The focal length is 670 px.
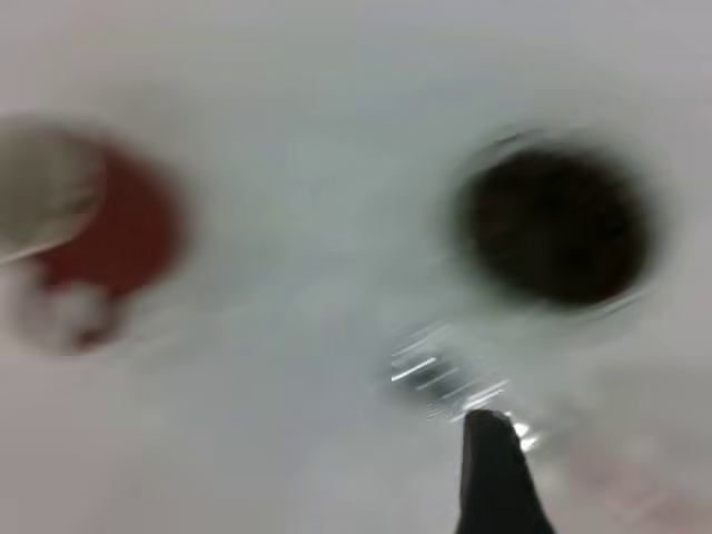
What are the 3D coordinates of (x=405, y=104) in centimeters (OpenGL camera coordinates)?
(3.1, 9.5, -37.8)

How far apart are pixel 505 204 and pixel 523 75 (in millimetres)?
106

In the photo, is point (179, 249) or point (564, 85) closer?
point (564, 85)

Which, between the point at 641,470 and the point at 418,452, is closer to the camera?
the point at 641,470

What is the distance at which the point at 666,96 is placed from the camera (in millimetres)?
341

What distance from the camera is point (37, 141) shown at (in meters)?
0.343

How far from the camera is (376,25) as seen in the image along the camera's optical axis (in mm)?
390

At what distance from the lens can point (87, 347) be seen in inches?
16.27

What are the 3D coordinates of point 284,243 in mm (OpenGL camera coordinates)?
(-38, 18, -386)

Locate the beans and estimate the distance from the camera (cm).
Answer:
[556, 223], 27.8 cm

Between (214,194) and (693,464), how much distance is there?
0.945ft

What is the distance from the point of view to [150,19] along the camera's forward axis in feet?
1.418

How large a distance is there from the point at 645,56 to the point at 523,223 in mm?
133

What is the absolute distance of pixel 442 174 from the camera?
0.366 meters

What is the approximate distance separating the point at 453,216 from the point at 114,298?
196 millimetres

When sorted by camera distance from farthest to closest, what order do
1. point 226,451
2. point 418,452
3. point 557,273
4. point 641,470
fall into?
point 226,451, point 418,452, point 641,470, point 557,273

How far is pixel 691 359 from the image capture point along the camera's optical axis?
1.045ft

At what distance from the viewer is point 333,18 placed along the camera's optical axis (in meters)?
0.398
